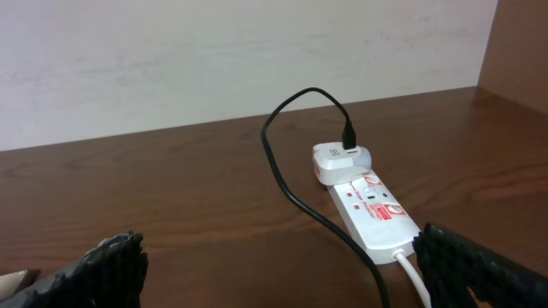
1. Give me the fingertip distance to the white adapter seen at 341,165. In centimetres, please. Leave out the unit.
26
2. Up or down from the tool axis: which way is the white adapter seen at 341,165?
down
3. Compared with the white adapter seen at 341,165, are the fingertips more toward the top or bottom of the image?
bottom
